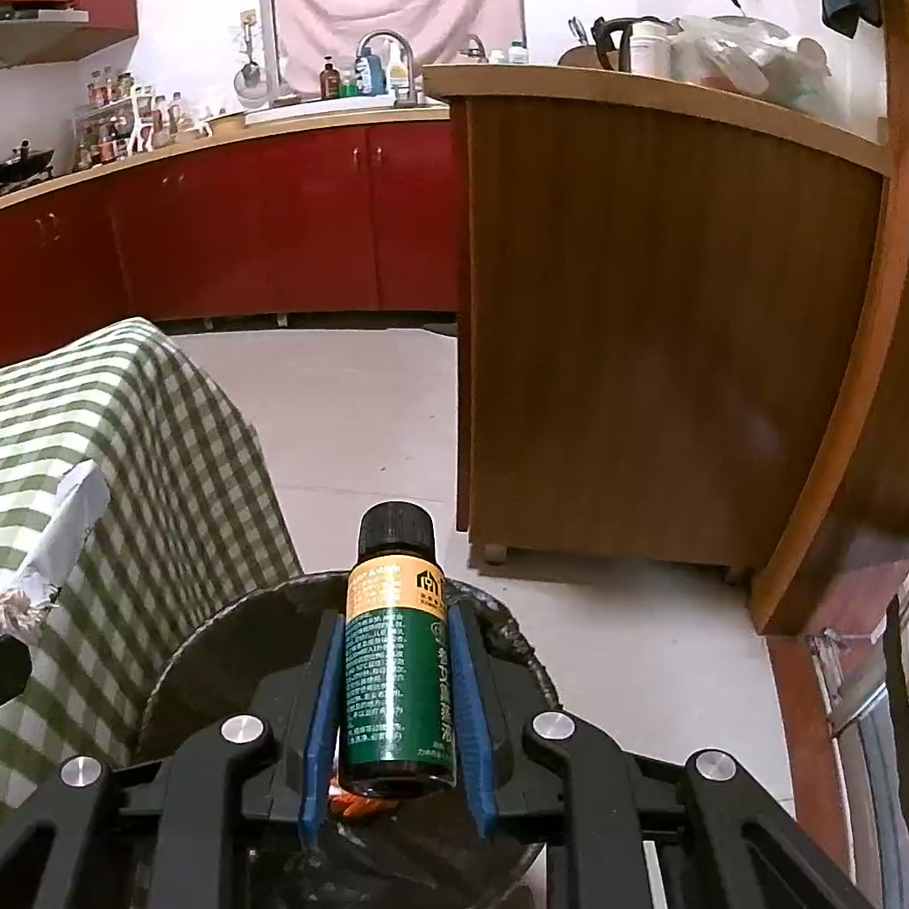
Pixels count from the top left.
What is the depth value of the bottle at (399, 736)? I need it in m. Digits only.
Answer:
0.091
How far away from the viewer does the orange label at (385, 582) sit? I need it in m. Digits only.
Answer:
0.116
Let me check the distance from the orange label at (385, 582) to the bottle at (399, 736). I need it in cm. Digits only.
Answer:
3.5
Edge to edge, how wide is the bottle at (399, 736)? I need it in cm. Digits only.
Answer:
2.1
